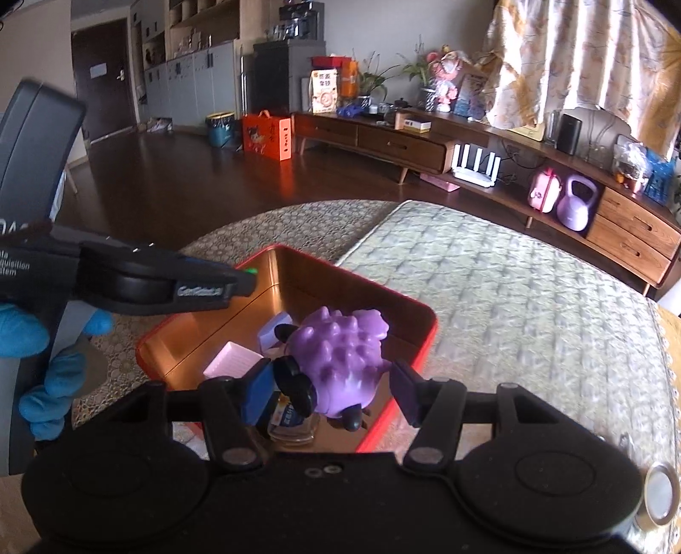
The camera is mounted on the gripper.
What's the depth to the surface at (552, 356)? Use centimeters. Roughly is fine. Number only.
29

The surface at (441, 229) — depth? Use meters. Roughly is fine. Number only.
0.45

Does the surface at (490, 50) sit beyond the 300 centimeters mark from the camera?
nope

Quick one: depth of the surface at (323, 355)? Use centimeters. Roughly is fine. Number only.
13

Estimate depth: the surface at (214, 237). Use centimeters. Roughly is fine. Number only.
45

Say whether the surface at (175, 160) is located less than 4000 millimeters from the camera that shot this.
yep

